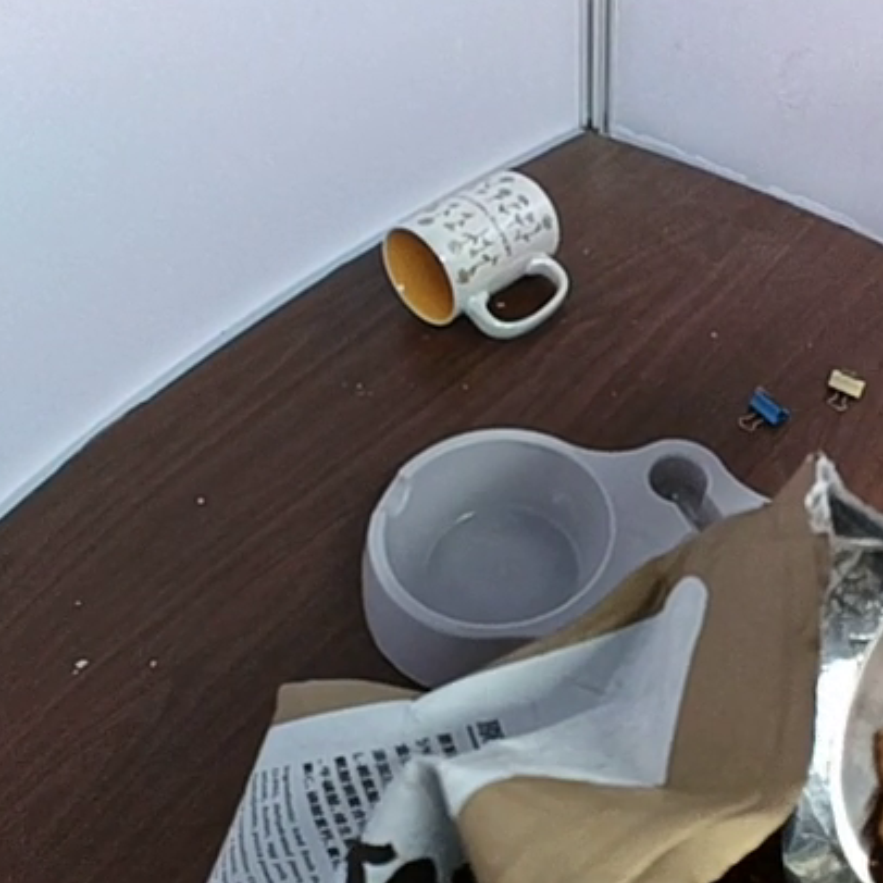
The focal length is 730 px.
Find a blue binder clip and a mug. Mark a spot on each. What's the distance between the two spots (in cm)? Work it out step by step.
Blue binder clip: at (766, 414), depth: about 49.3 cm
Mug: at (490, 235), depth: about 51.8 cm
Gap in the image plane: about 23.9 cm
Depth gap = 51.8 - 49.3 = 2.5 cm
Straight-line distance = sqrt(gap in the image plane^2 + depth gap^2) = sqrt(23.9^2 + 2.5^2) = 24.0 cm
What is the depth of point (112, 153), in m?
0.43
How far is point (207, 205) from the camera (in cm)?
51.7
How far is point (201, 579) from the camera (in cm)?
42.9
